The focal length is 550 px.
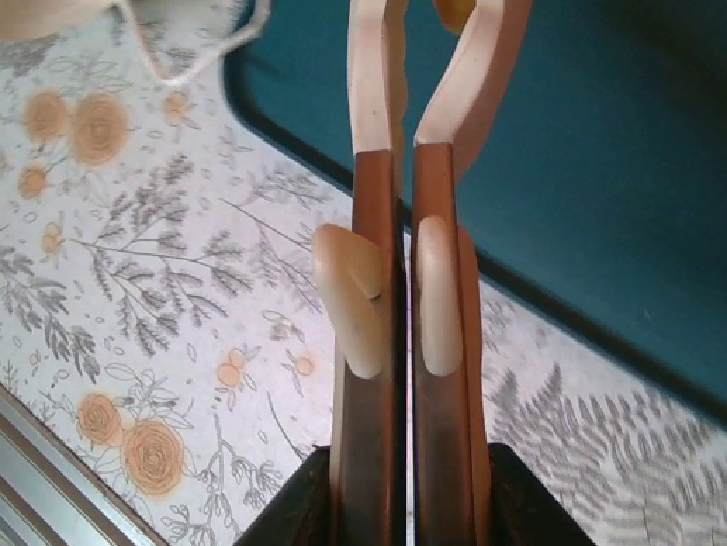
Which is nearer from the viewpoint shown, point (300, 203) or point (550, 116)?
point (550, 116)

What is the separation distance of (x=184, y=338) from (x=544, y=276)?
0.181 meters

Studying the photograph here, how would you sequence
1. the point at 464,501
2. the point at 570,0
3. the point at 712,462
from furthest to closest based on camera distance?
1. the point at 570,0
2. the point at 712,462
3. the point at 464,501

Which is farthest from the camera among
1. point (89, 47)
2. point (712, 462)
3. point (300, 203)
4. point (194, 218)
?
point (89, 47)

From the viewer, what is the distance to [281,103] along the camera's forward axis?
0.265 metres

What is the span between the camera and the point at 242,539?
6.3 centimetres

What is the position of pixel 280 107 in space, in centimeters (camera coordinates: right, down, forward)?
(-3.9, -7.8, 26.5)

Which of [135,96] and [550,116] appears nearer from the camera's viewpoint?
[550,116]

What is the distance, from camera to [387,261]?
91mm

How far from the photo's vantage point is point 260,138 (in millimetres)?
257

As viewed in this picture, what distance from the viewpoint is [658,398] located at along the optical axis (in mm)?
203

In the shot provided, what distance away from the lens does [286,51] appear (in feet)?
0.868

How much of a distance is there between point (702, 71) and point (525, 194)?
79 mm

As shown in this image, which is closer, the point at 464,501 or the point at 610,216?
the point at 464,501

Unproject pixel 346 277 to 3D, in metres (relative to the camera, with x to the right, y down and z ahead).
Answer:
(-0.002, 0.001, 0.083)

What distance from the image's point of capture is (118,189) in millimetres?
304

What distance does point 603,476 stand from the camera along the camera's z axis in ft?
0.685

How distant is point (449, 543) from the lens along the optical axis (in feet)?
0.239

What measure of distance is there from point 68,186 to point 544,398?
10.96 inches

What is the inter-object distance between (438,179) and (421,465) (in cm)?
4.8

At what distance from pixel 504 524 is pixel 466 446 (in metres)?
0.013

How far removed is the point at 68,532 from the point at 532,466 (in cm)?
25.5

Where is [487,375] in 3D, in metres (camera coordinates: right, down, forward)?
(0.052, 0.043, 0.228)
